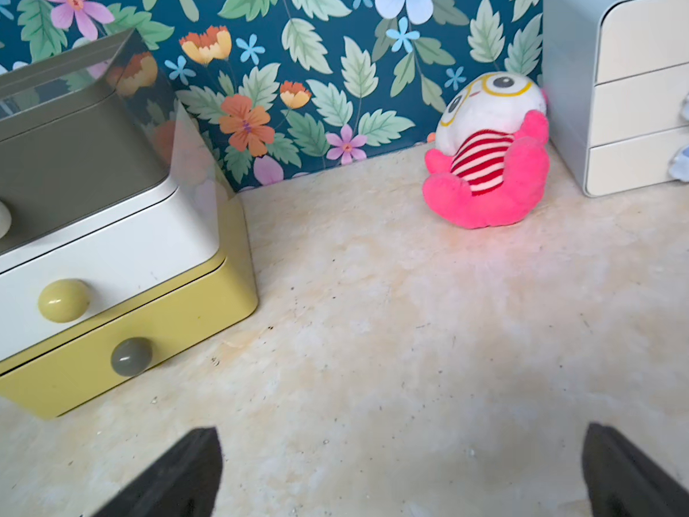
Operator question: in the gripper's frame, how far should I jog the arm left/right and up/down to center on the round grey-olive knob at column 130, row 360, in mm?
215 to the left, 142 down
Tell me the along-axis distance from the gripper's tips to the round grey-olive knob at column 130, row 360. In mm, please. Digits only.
172
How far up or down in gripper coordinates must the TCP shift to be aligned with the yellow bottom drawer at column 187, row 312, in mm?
122 down
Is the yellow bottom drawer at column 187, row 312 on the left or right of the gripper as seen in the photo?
left
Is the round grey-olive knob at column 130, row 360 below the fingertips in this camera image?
no
